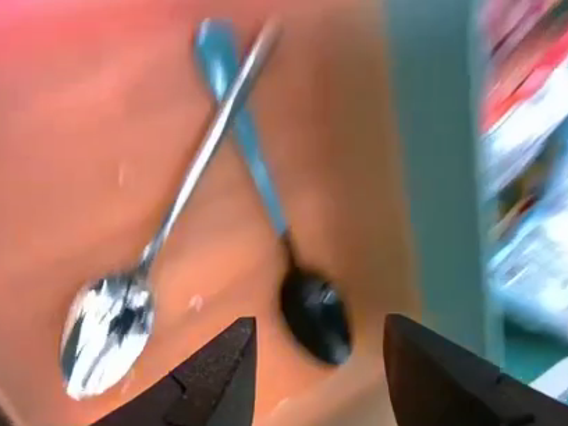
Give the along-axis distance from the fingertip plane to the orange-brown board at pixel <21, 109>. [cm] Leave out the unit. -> 10.4
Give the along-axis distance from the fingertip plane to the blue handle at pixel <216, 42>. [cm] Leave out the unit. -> 14.5
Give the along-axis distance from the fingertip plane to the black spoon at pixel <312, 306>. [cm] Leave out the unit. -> 15.4
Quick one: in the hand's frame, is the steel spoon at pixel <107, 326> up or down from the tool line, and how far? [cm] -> down by 5.3
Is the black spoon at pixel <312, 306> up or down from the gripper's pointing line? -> down
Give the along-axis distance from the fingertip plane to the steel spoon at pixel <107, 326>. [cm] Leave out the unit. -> 9.8
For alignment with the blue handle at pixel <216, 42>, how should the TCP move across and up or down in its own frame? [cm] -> left by 4.2; up by 7.8
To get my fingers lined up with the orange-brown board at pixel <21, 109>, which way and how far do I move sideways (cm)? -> left by 12.1
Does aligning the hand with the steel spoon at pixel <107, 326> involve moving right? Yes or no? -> No.
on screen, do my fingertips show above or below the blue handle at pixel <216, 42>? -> Below.
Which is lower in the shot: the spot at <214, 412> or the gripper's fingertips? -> The spot at <214, 412>.
